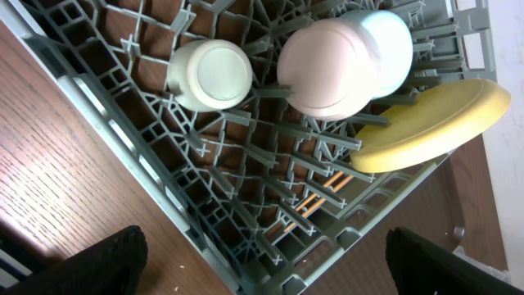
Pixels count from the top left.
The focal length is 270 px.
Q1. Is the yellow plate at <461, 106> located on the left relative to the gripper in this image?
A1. No

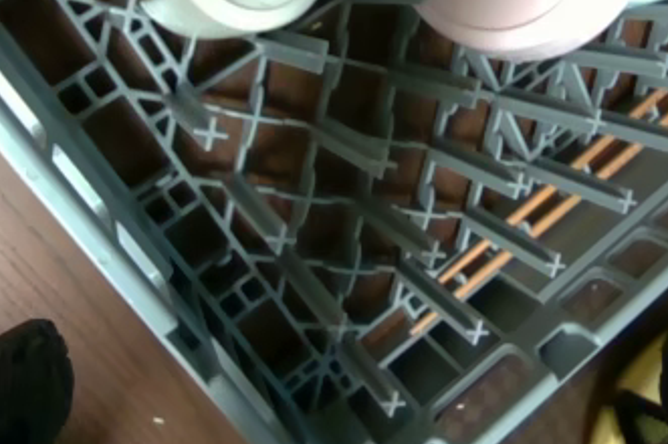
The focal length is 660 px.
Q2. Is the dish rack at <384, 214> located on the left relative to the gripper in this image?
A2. No

